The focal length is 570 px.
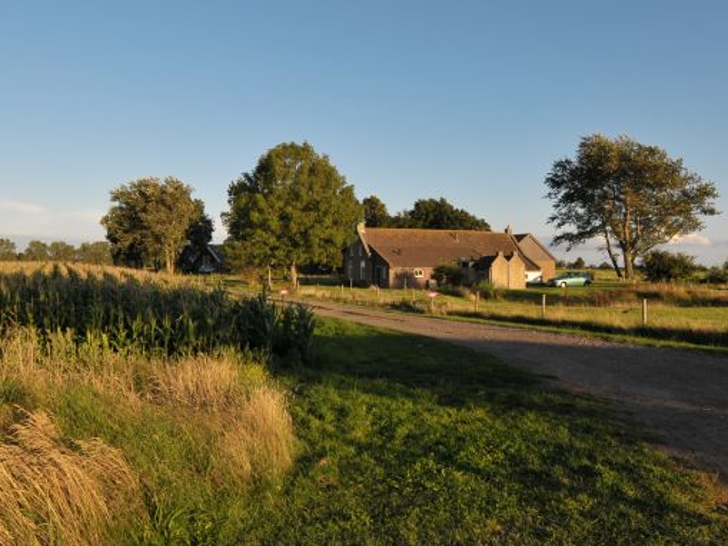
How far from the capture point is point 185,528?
512 cm

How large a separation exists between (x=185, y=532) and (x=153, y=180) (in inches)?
2655

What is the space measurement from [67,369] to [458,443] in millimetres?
5724

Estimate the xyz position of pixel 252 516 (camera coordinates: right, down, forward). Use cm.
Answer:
(-100, 224, 534)

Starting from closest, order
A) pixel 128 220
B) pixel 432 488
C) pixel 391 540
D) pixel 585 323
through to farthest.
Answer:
pixel 391 540, pixel 432 488, pixel 585 323, pixel 128 220

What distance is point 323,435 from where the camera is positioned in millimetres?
7716

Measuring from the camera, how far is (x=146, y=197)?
219 feet

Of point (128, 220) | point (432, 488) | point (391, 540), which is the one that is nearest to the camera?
point (391, 540)

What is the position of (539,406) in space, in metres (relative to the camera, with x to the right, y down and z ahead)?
(2.82, 2.13, 8.93)

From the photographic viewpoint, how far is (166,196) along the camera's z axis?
219 feet

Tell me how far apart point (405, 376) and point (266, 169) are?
52.1 m

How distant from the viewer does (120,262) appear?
74.0 m

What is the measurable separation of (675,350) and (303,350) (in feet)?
32.8

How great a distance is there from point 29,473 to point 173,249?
6676cm

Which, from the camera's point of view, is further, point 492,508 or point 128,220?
point 128,220

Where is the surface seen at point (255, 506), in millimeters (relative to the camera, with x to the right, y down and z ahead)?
(-1015, 2226, 5537)

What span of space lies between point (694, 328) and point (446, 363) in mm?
10519

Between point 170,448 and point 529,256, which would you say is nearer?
point 170,448

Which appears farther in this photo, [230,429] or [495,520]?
[230,429]

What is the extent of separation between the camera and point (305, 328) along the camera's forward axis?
13824 millimetres

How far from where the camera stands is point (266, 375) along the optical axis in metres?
11.2

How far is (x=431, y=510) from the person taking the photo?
5.22m

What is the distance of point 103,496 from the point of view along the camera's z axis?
518 cm
